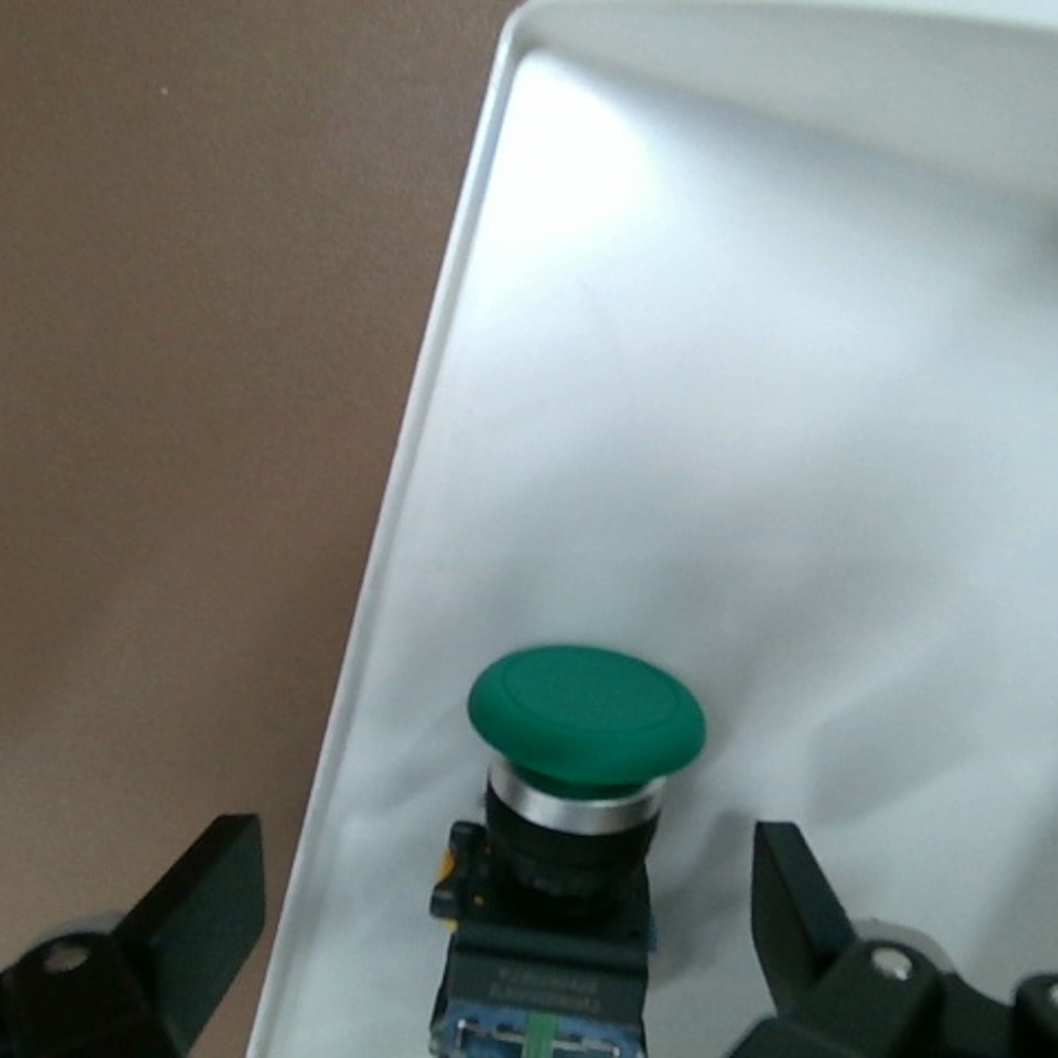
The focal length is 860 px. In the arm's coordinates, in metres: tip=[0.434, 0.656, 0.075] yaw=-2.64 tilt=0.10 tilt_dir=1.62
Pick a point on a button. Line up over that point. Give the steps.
Button: pixel (583, 761)
Going straight down, the gripper lands at: (527, 774)
Offset right in the image ≈ 0.012 m
Offset up in the image ≈ 0.004 m
Image right, in the arm's axes = (cos(yaw), sin(yaw)) = (cos(-2.64), sin(-2.64)) = (-0.877, -0.481)
Image up, in the arm's axes = (-sin(yaw), cos(yaw)) = (0.481, -0.877)
Move = offset right · image right + offset up · image up = 0.012 · (-0.877, -0.481) + 0.004 · (0.481, -0.877) = (-0.009, -0.009) m
Target = tip + move = (0.434, 0.656) + (-0.009, -0.009) = (0.425, 0.647) m
Length of the move = √((-0.009)² + (-0.009)²) = 0.013 m
Lined up before the move (within 0.02 m)? 0.013 < 0.02, so yes
